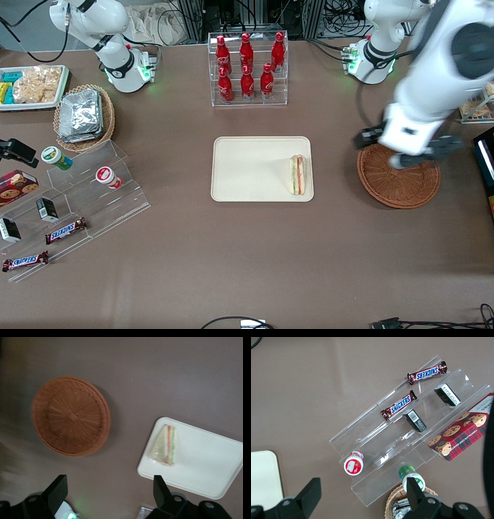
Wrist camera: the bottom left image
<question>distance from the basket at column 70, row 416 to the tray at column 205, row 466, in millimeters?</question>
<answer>Approximately 570 mm</answer>
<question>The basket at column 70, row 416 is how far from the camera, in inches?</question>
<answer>Approximately 22.3 in</answer>
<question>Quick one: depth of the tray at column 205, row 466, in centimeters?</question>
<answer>Approximately 58.8 cm</answer>
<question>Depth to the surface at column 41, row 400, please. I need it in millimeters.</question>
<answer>Approximately 533 mm</answer>
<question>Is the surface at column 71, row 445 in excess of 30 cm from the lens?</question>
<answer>Yes</answer>
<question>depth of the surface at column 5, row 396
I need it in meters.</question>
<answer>Approximately 0.580 m</answer>
